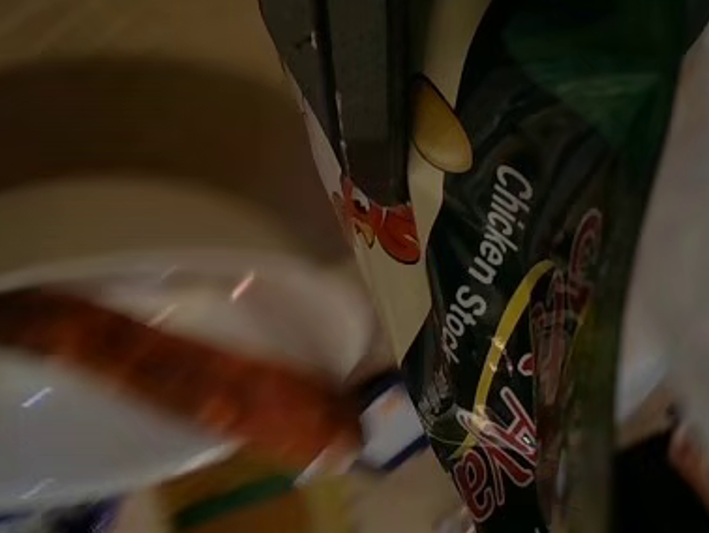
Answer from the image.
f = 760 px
the spot at (535,214) z-depth (centimeters): 8
Euclidean distance the spot at (295,53) to the spot at (387,25) (centimeters): 1
line length the spot at (368,98) to the spot at (387,312) (centimeters): 5
depth reading for the spot at (387,312) (centimeters): 12
Euclidean the spot at (402,340)–the spot at (381,239) (centimeters): 2
more distant of the spot at (295,53) / the spot at (402,340): spot at (402,340)
camera depth of the spot at (381,239) (centimeters): 10
